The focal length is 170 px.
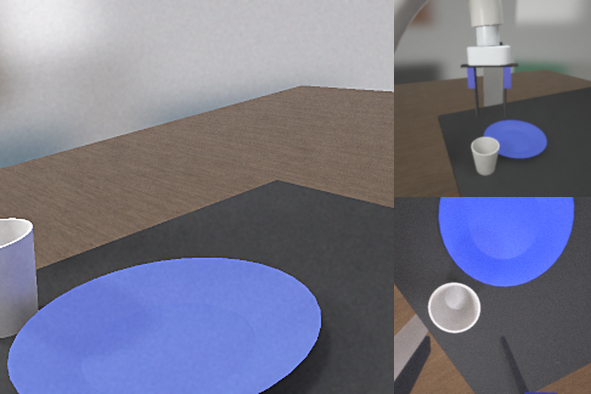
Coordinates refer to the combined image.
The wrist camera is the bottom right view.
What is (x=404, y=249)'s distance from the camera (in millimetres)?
295

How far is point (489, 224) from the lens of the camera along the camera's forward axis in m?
0.306

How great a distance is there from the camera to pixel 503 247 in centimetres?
31.8

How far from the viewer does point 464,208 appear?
0.955 ft

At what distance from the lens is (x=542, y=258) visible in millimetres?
321

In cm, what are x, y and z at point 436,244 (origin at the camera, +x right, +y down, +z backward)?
(-10.4, -9.4, -30.2)

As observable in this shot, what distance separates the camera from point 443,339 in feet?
1.117

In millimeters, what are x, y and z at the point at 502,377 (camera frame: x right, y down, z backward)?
(23, 188, -380)

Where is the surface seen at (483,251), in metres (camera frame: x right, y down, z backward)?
(-0.017, -0.082, -0.314)

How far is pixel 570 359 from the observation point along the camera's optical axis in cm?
39.5

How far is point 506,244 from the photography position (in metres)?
0.318

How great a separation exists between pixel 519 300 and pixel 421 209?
24.9 centimetres

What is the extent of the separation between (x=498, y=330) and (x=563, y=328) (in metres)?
0.143

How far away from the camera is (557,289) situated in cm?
35.6
